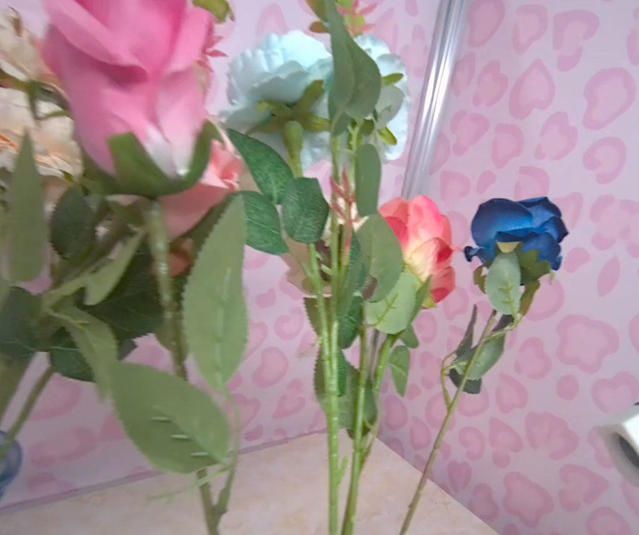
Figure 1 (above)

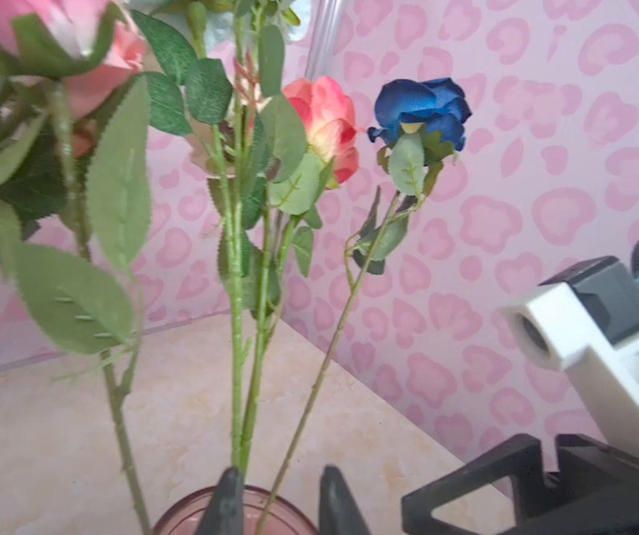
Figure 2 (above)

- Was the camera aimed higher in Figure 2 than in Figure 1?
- No.
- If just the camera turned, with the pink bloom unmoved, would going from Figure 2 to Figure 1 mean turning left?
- Yes.
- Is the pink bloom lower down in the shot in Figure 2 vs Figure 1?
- No.
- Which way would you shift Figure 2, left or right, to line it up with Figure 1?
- Right.
